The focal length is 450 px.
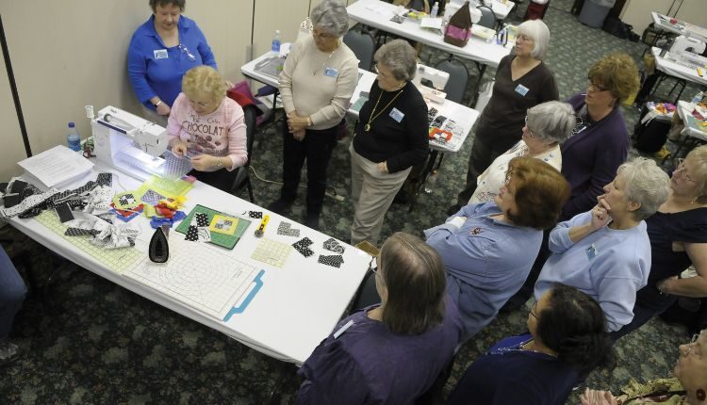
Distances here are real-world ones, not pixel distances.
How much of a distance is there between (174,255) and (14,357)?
3.63 feet

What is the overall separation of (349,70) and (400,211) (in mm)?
1500

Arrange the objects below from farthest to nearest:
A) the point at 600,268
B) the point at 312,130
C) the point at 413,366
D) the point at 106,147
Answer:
the point at 312,130 > the point at 106,147 > the point at 600,268 > the point at 413,366

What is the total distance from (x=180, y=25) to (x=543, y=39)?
7.86ft

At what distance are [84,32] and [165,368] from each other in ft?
6.44

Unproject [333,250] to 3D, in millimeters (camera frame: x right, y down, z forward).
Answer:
(-100, 235, 2209)

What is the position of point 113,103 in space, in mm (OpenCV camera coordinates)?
(-1590, -659, 2969)

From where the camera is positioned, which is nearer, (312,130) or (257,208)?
(257,208)

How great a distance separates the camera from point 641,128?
563 centimetres

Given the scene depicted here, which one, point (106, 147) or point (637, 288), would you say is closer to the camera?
point (637, 288)

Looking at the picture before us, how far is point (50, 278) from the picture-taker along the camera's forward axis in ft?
7.85

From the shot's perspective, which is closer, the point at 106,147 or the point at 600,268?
the point at 600,268

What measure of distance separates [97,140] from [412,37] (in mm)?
3670

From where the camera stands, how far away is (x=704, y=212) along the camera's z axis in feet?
6.70

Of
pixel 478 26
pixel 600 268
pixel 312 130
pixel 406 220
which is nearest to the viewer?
pixel 600 268

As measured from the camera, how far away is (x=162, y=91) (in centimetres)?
297

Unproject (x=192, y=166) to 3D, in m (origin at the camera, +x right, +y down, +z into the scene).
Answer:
(-0.89, -0.20, 2.49)

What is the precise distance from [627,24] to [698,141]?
15.3ft

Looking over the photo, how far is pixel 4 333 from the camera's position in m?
2.14

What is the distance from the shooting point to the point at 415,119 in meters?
2.44

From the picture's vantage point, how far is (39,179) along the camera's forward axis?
2.20 meters

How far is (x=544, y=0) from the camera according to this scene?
8039 millimetres

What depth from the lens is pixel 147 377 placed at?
2.34 metres
